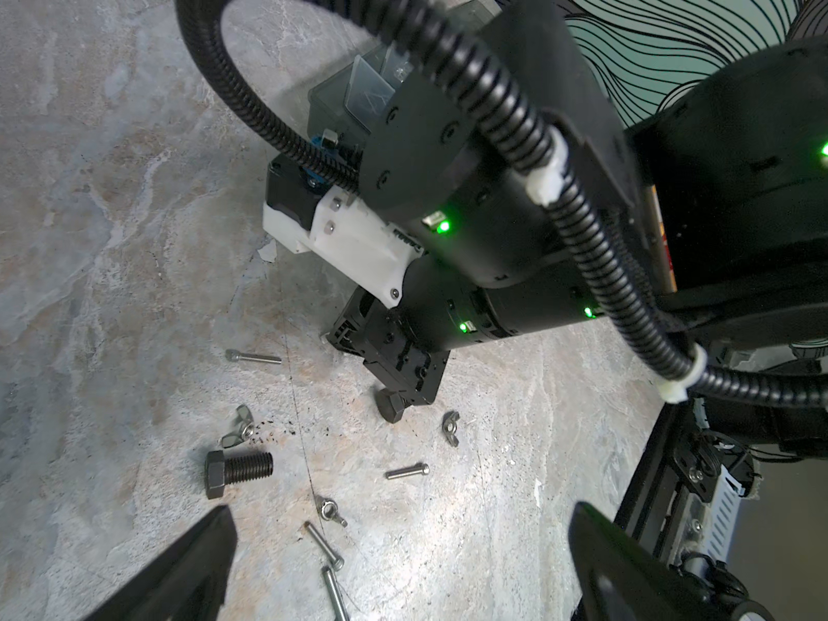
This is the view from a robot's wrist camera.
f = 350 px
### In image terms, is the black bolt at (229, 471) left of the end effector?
yes

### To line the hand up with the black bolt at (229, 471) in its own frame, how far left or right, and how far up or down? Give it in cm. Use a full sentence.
To line the gripper up with the black bolt at (229, 471) in its own frame, it should move 11.3 cm to the left and 9.7 cm down.

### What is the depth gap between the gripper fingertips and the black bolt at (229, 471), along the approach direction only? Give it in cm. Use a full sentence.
The fingertips would come level with the black bolt at (229, 471) after a forward move of 9.7 cm.

